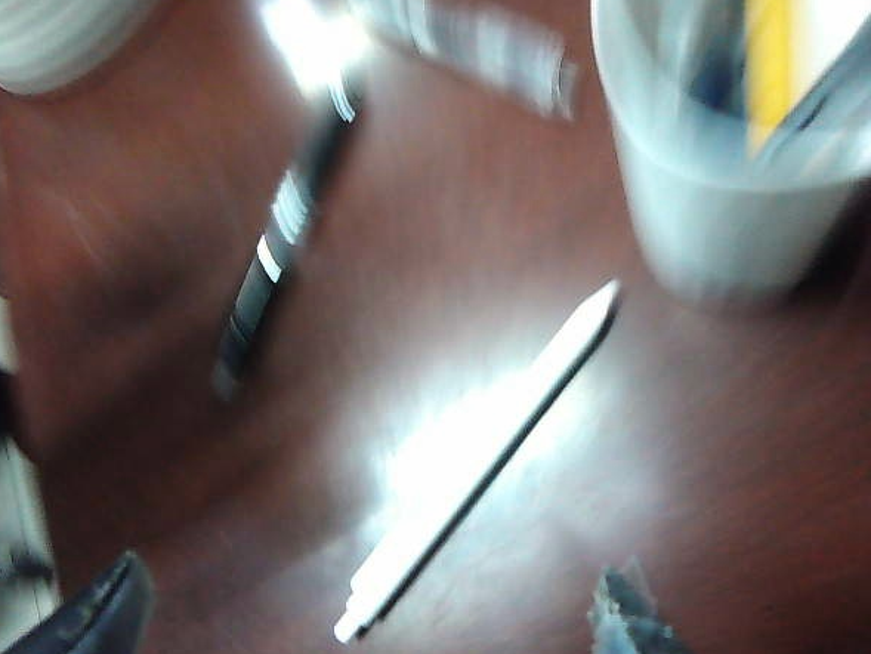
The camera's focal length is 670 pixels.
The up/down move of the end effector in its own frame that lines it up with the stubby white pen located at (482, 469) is 3.1 in down.
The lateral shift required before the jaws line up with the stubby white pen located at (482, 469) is 1.0 in to the right.
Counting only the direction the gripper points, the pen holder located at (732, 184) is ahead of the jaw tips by 3.1 in.
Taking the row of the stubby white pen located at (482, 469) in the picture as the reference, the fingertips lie below it.
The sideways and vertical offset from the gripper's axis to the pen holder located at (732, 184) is 2.9 in to the right and 1.2 in up.
